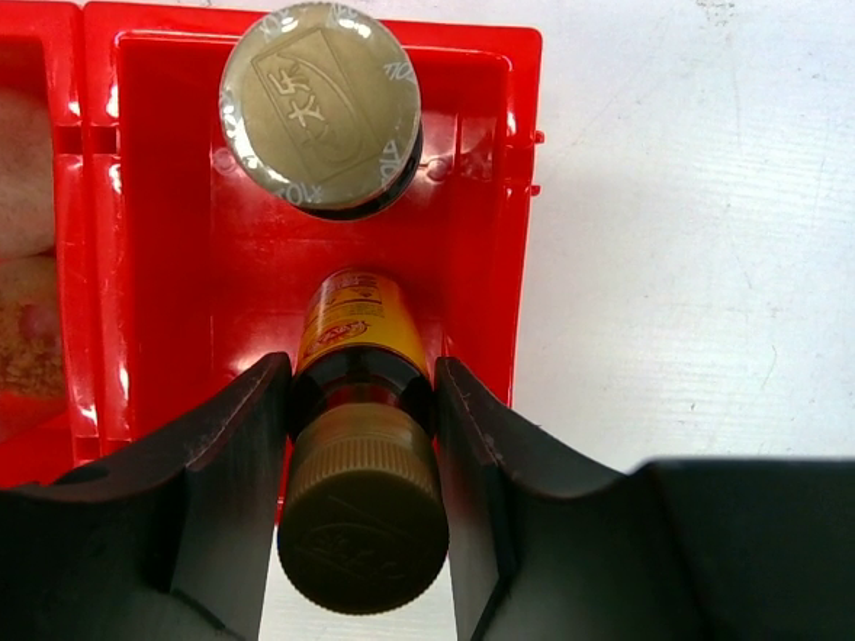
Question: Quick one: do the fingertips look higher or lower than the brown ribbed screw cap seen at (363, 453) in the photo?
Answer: Higher.

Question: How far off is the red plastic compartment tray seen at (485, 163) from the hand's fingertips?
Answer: 69mm.

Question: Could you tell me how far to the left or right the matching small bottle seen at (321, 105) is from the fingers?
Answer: Left: 3mm.

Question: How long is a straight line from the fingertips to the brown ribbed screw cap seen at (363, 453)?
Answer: 54mm.

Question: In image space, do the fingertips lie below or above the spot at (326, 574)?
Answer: Above.

